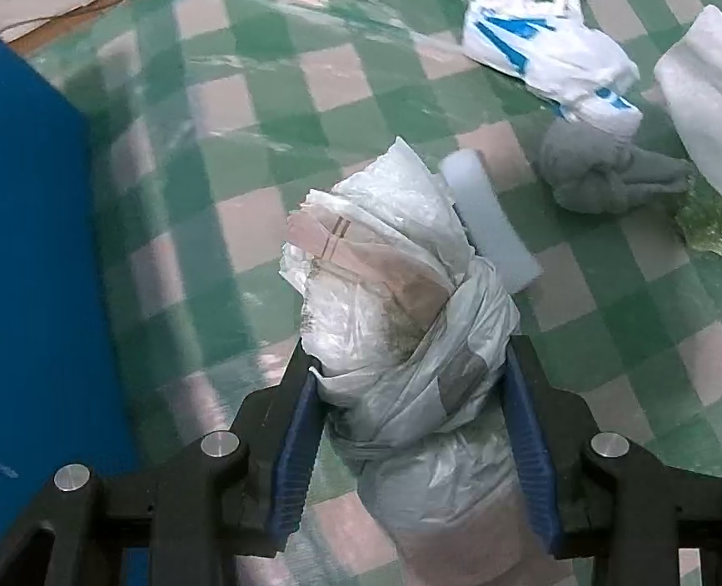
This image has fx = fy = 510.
Give the depth of the spot at pixel [319, 255] relative to the camera. A rough figure will do. Don't use digits.
Answer:
Eleven centimetres.
between the spot at pixel [234, 506] and the spot at pixel [216, 22] which is further from camera
Answer:
The spot at pixel [216, 22].
If I'm looking through this camera, how far away is the spot at pixel [1, 139]? A rough figure will do. Don't use digits.
Answer:
Eighteen centimetres.
How far does the spot at pixel [626, 265] lie from the point of view of this shot? A rough figure will do. Don't use digits.
Answer:
Twenty-two centimetres.
How far back from the lens is the spot at pixel [389, 260]? A rough figure will do. Don't use digits.
Answer:
Eleven centimetres.
Is the camera more than 16 centimetres away from the spot at pixel [401, 365]? Write 1 for yes and 0 for no.
Answer:
0
